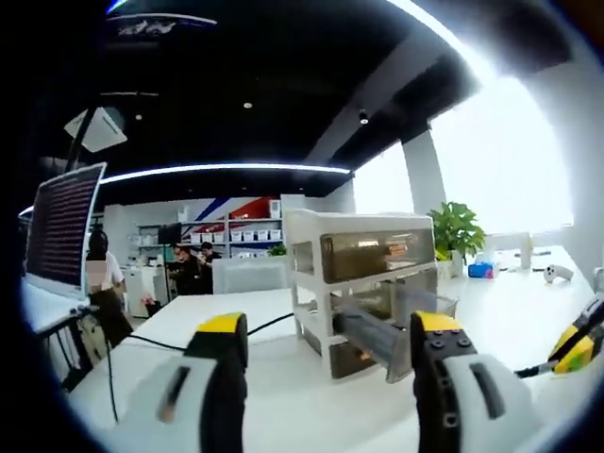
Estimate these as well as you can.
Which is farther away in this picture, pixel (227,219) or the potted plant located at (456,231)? pixel (227,219)
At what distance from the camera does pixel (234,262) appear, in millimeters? 971 mm
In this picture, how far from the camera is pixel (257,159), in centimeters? 380.8 cm
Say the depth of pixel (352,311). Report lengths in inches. 8.3 in
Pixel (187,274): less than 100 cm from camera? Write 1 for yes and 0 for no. 0
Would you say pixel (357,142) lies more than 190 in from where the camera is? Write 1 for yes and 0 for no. 0
